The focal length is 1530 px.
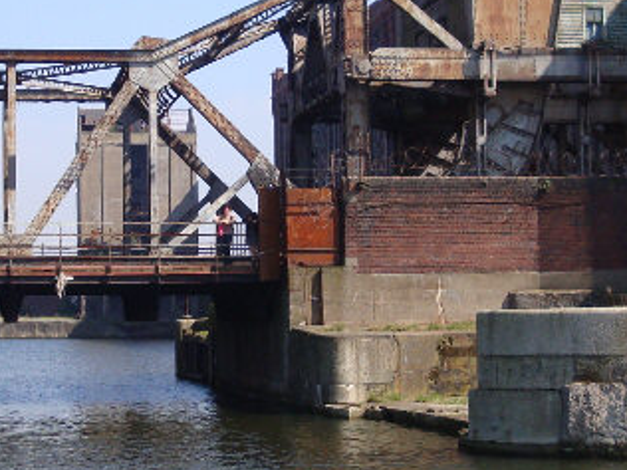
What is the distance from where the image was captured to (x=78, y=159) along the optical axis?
154 ft

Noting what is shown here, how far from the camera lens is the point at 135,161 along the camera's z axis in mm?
70655

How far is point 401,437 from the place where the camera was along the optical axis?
33471 mm

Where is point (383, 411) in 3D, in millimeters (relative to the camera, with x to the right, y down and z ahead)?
(1694, 4263, 37307)

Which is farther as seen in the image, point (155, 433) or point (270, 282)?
point (270, 282)

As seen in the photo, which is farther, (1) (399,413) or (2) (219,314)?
(2) (219,314)

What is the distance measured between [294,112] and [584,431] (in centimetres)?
2689

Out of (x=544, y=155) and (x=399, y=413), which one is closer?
(x=399, y=413)

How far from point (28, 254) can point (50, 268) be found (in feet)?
6.68

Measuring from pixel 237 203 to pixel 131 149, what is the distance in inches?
879

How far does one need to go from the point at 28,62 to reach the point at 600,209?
1799cm

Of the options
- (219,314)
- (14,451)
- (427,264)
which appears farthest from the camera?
(219,314)

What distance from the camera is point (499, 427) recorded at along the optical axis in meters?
29.0

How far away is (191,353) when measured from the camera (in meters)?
65.8

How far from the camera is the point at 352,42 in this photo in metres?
47.5

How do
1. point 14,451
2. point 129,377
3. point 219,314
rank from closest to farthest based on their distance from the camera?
1. point 14,451
2. point 219,314
3. point 129,377

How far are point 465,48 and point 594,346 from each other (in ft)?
72.5

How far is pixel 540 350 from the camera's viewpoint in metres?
28.2

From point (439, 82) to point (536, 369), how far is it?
2157cm

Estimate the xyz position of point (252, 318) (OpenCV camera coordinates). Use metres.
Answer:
(-1.94, 2.67, 49.15)

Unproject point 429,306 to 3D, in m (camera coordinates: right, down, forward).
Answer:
(3.28, 2.02, 43.84)

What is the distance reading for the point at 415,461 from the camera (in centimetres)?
2937

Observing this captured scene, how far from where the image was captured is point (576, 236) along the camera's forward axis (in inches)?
1757
